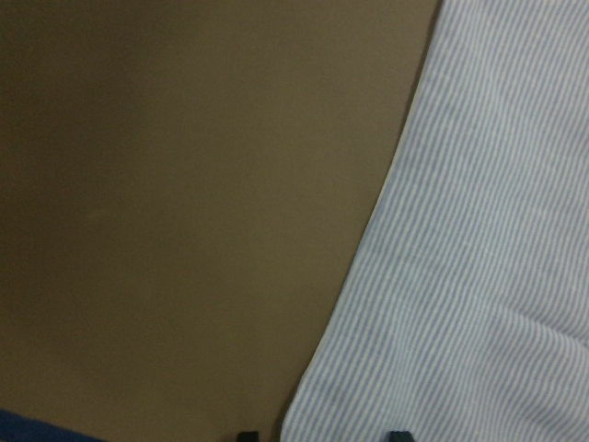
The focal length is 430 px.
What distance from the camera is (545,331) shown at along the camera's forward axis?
0.166m

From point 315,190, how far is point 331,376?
6.7 centimetres

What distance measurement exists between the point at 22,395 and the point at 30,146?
8.4 cm

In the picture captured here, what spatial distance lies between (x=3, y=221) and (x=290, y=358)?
0.109 metres

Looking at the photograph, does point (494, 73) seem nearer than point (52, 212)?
No

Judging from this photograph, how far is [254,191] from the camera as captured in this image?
0.508 feet

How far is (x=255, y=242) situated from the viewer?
15.4 cm

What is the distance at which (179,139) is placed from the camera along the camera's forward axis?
152mm

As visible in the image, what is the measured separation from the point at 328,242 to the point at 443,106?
0.225 ft

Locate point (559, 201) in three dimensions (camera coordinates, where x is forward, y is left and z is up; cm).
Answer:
(16.9, -10.4, 0.9)

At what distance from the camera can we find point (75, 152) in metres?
0.148

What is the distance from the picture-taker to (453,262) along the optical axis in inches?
6.32

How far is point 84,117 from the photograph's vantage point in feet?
0.488

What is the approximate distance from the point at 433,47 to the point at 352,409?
0.138m

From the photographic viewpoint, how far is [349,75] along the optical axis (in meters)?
0.161

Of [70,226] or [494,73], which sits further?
[494,73]

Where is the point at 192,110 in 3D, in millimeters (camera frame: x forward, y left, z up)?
(153, 37, 40)

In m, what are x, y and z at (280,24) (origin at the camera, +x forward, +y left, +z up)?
(0.158, 0.005, 0.074)

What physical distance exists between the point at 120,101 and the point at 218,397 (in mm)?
110

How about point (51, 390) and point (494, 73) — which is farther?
point (494, 73)

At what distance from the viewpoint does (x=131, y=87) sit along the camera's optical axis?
151 millimetres
